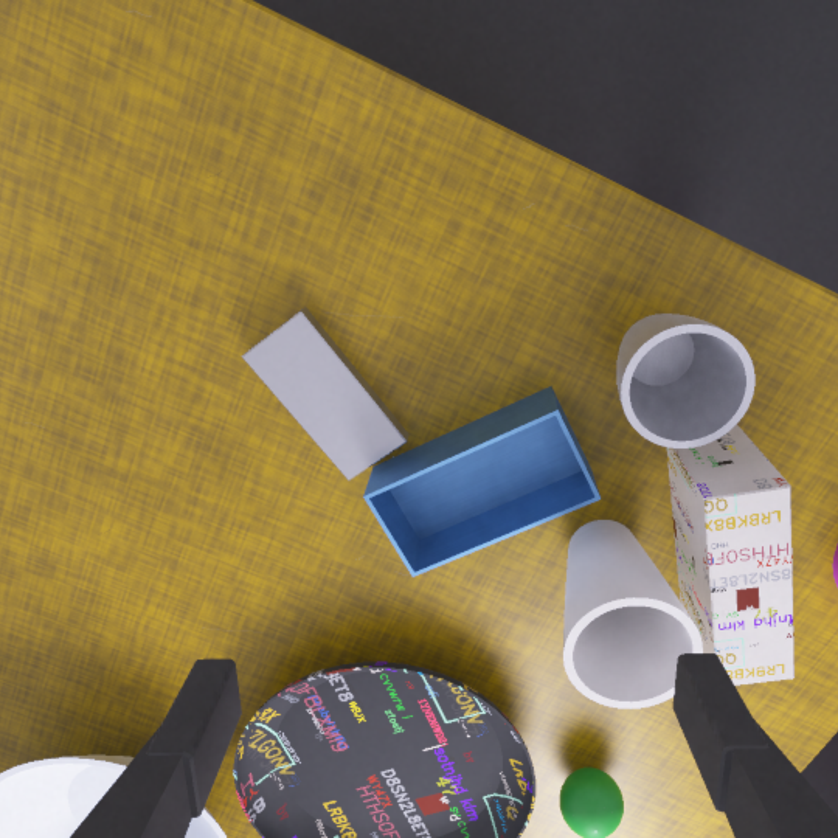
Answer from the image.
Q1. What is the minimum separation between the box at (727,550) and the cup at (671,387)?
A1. 1.9 centimeters.

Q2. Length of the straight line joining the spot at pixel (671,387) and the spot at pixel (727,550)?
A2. 9.1 centimeters.

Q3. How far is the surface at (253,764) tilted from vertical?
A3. 47°.

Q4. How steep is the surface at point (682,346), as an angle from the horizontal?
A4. 0°.

